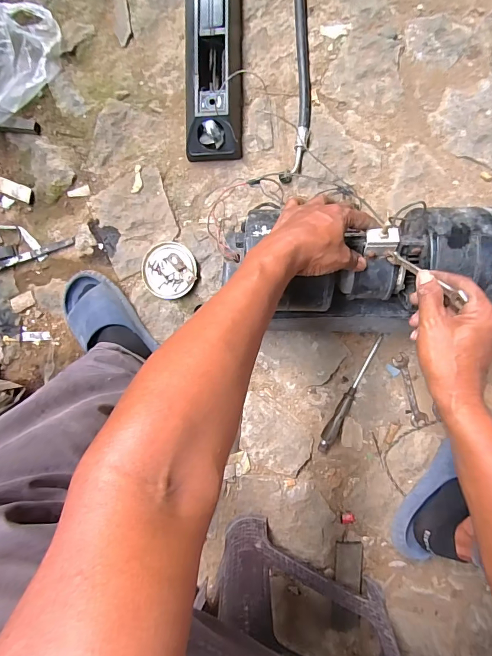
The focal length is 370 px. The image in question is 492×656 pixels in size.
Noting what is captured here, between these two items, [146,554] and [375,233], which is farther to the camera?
[375,233]

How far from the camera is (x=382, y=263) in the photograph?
17.30 inches

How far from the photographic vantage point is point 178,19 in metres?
0.701

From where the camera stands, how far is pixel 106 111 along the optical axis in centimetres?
70.7

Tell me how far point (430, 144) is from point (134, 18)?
1.990ft

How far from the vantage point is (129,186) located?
71.0 centimetres

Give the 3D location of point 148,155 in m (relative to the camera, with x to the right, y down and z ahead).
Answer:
(-0.187, -0.331, 0.711)

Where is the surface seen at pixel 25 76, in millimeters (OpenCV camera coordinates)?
(-414, -473, 699)

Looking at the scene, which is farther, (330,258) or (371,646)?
(371,646)

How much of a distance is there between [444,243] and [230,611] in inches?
21.79

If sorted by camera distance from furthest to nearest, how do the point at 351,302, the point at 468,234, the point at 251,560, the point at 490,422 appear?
the point at 251,560
the point at 351,302
the point at 468,234
the point at 490,422

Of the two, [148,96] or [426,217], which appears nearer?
[426,217]

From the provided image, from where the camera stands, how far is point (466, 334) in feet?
1.114

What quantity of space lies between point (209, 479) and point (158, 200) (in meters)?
0.599

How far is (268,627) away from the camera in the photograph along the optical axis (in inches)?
18.88

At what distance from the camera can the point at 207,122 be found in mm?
649

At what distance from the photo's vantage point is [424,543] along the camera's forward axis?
594 mm

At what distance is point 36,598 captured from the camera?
0.170 meters

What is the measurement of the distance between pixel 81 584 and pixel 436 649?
0.818m

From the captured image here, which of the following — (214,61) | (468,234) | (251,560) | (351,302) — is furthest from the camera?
(214,61)

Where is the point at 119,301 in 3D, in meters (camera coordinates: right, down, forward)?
(-0.232, -0.050, 0.684)

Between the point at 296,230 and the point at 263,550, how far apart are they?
1.758 ft

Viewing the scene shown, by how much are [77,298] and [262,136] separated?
0.461 m
